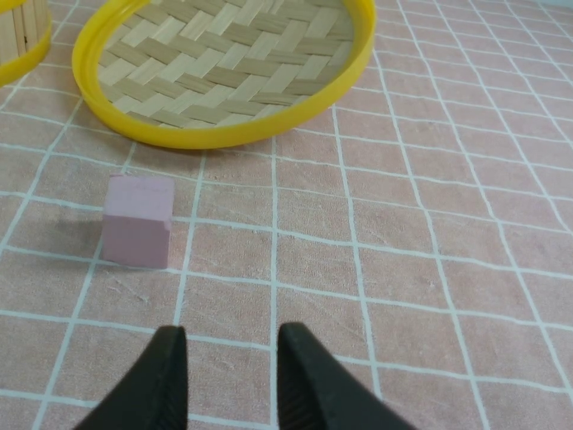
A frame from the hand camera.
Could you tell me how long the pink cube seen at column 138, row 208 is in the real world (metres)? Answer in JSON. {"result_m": 0.047}
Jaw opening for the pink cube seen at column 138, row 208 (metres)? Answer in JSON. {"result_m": 0.033}
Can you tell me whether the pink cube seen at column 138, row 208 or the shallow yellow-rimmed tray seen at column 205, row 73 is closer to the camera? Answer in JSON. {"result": "pink cube"}
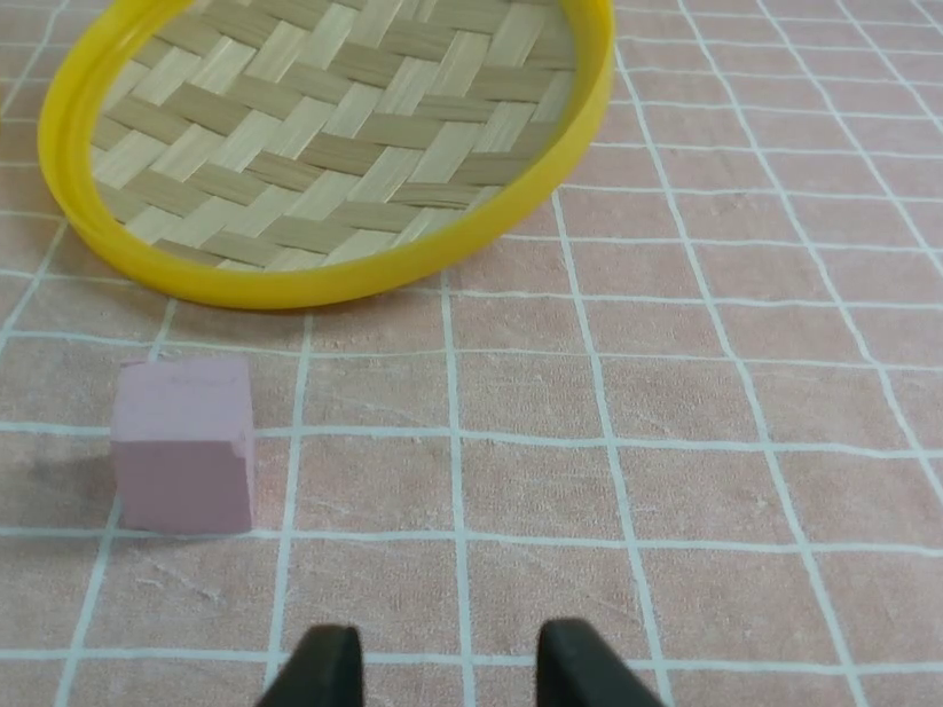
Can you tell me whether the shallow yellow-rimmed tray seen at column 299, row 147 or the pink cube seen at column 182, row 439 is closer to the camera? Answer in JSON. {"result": "pink cube"}
